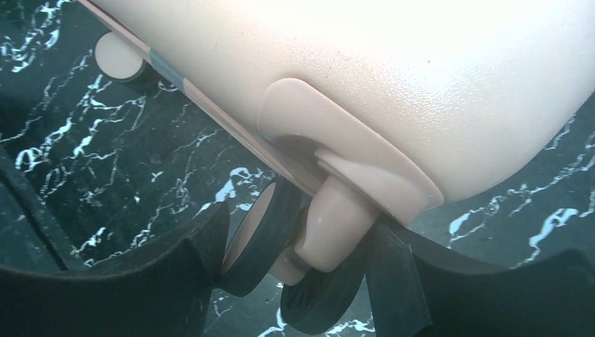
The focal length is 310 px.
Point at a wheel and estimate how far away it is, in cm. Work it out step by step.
Location: (121, 62)
Opposite edges: (98, 40), (135, 77)
Span in pixels = √((135 − 98)² + (77 − 40)²) = 52 px
Real span ≈ 4.9 cm
Depth = focal length × real span ÷ span in pixels = 310 × 4.9 ÷ 52 = 29.2 cm
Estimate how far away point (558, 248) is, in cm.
28.2
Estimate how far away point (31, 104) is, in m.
0.372
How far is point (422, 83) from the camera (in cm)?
9.1
